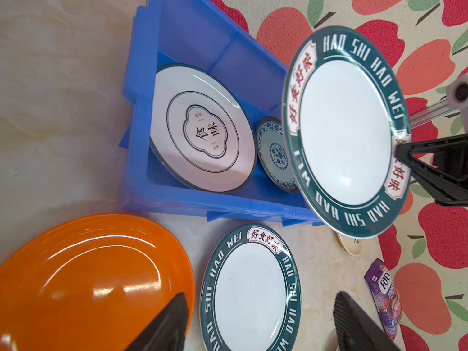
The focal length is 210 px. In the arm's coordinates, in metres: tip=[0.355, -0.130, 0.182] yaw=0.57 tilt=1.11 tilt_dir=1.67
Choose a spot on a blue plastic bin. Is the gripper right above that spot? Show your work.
Blue plastic bin: at (183, 31)
Where the gripper would land: (145, 298)
Error right in the image ≈ -0.035 m (measured parallel to the ground, though from here the point appears right of the landing spot)
Error up in the image ≈ 0.291 m
Image right, in the arm's axes = (cos(yaw), sin(yaw)) = (cos(0.57), sin(0.57)) = (0.842, 0.540)
Image up, in the arm's axes = (-sin(yaw), cos(yaw)) = (-0.540, 0.842)
Move = error right × image right + error up × image up = -0.035 × (0.842, 0.540) + 0.291 × (-0.540, 0.842) = (-0.187, 0.226) m
Goal = tip + move = (0.355, -0.130) + (-0.187, 0.226) = (0.168, 0.096) m
Length of the move = √((-0.187)² + 0.226²) = 0.293 m
Lined up (within 0.02 m)? 0.293 ≥ 0.02, so no
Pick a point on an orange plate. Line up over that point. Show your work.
Orange plate: at (66, 303)
Where the gripper would land: (145, 298)
Error right in the image ≈ -0.057 m
Error up in the image ≈ -0.002 m
Image right, in the arm's axes = (cos(yaw), sin(yaw)) = (cos(0.57), sin(0.57)) = (0.842, 0.540)
Image up, in the arm's axes = (-sin(yaw), cos(yaw)) = (-0.540, 0.842)
Move = error right × image right + error up × image up = -0.057 × (0.842, 0.540) + (-0.002) × (-0.540, 0.842) = (-0.047, -0.032) m
Goal = tip + move = (0.355, -0.130) + (-0.047, -0.032) = (0.308, -0.162) m
Length of the move = √((-0.047)² + (-0.032)²) = 0.057 m
Lined up to begin with (within 0.02 m)? 0.057 ≥ 0.02, so no
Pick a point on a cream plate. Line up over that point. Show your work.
Cream plate: at (203, 146)
Where the gripper would land: (145, 298)
Error right in the image ≈ 0.029 m
Error up in the image ≈ 0.169 m
Image right, in the arm's axes = (cos(yaw), sin(yaw)) = (cos(0.57), sin(0.57)) = (0.842, 0.540)
Image up, in the arm's axes = (-sin(yaw), cos(yaw)) = (-0.540, 0.842)
Move = error right × image right + error up × image up = 0.029 × (0.842, 0.540) + 0.169 × (-0.540, 0.842) = (-0.067, 0.158) m
Goal = tip + move = (0.355, -0.130) + (-0.067, 0.158) = (0.288, 0.028) m
Length of the move = √((-0.067)² + 0.158²) = 0.172 m
Lined up to begin with (within 0.02 m)? 0.172 ≥ 0.02, so no
